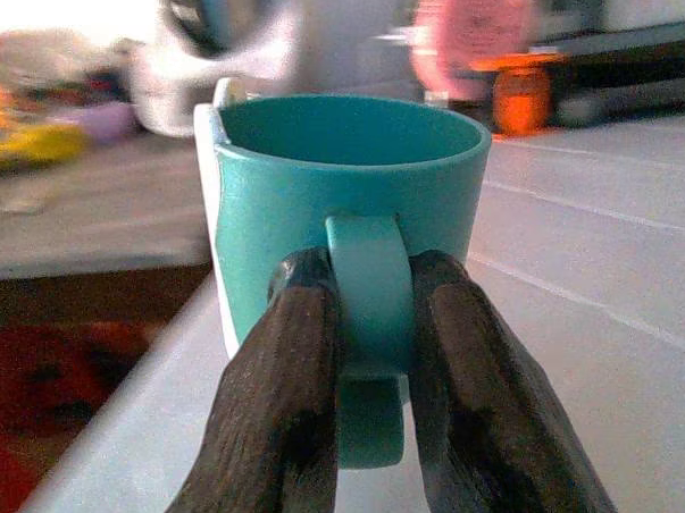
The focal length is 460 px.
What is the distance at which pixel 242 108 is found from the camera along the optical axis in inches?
5.87

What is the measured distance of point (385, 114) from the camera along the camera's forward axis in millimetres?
166

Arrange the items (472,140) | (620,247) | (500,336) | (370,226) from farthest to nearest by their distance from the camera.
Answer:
(620,247), (472,140), (370,226), (500,336)

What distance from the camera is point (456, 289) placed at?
7.5cm

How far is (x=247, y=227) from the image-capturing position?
0.11 m

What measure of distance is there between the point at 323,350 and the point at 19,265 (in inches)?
20.53

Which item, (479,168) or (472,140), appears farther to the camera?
(472,140)

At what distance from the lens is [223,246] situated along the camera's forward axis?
0.387 feet

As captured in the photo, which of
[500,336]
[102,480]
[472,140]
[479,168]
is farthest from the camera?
[102,480]

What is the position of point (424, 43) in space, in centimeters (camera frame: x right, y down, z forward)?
(9.7, -25.2, 54.1)

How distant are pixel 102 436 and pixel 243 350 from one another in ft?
0.61

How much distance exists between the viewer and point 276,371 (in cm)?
6.3

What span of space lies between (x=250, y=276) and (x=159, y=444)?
0.442 feet

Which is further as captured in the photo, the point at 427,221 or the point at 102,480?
the point at 102,480

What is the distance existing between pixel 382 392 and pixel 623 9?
62.8cm

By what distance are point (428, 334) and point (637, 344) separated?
0.19 metres

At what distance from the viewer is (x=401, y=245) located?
0.288 ft

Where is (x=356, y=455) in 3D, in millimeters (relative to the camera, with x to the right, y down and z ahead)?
(3, 41, 94)

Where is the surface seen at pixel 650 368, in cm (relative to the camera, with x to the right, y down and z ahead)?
(13.2, 4.8, 19.6)

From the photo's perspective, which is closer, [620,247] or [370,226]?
[370,226]

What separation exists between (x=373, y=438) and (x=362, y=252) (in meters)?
0.04

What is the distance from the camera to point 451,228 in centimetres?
11.0

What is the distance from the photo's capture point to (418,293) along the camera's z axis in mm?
79
